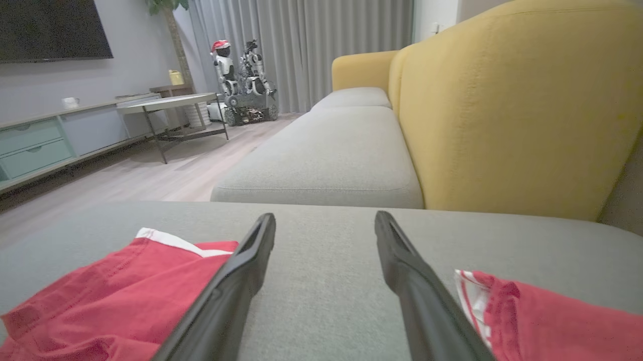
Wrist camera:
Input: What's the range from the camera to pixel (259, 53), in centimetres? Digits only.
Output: 333.7
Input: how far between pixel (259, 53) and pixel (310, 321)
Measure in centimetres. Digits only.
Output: 385.0
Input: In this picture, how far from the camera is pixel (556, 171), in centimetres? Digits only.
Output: 41.3
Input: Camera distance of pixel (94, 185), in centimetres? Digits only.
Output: 174.0
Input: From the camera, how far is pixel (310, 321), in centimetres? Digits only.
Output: 22.8
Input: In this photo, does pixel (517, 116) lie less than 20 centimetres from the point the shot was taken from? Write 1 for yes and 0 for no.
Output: 0
